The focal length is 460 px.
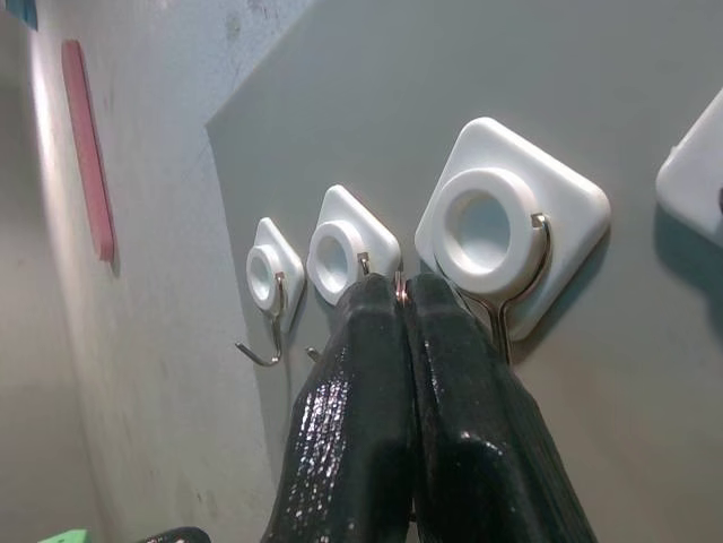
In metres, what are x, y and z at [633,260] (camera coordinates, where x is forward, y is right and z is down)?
(0.090, 0.053, -0.001)

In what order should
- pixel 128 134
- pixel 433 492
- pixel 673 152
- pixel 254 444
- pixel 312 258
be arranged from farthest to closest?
pixel 128 134 > pixel 254 444 > pixel 312 258 > pixel 673 152 > pixel 433 492

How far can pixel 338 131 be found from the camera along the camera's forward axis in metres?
0.16

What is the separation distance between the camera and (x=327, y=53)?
162 millimetres

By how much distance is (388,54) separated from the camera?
136mm

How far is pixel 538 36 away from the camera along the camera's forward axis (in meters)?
0.10

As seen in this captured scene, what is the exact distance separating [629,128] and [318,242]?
0.350 feet

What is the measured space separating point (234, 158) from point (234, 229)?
0.126 feet

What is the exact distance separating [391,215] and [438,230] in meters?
0.03

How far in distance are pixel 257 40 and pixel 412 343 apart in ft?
0.64

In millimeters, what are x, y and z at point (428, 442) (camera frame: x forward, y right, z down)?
(59, 8, 23)

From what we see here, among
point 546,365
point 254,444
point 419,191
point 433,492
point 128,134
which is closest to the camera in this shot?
point 433,492

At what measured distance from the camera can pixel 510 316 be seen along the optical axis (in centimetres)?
10.9

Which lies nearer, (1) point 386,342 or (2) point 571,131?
(1) point 386,342

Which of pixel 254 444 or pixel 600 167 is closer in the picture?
pixel 600 167

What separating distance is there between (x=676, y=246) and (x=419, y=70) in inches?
3.12

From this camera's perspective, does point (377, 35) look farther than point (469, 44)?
Yes

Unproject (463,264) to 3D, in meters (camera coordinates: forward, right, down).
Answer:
(0.113, 0.025, 0.000)

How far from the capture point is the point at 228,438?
0.973ft

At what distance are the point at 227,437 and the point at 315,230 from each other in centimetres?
19.6

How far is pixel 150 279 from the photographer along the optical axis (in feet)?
1.43

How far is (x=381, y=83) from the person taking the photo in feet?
0.46

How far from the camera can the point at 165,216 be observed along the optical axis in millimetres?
367
